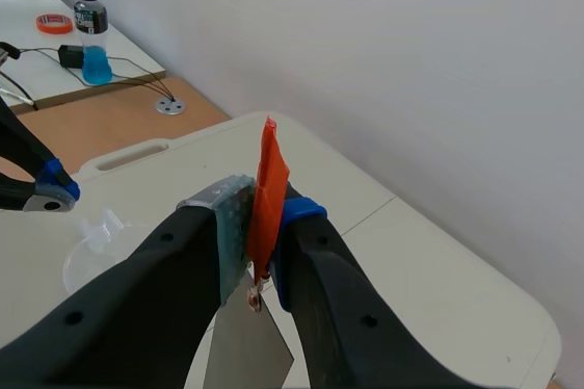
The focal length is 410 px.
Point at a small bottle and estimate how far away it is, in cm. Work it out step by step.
Location: (89, 10)
Edge pixels: (80, 37), (105, 34)
Size in the image = √((105 − 80)² + (37 − 34)²) = 25 px
Physical size ≈ 5.8 cm
Depth = focal length × physical size ÷ size in the image = 410 × 5.8 ÷ 25 = 95.1 cm
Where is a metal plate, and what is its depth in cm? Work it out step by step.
Location: (170, 107)
Edge pixels: (155, 106), (184, 106)
Size in the image = 184 − 155 = 29 px
Physical size ≈ 7.2 cm
Depth = focal length × physical size ÷ size in the image = 410 × 7.2 ÷ 29 = 101.8 cm
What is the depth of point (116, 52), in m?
1.16
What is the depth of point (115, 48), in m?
1.18
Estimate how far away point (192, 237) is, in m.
0.09
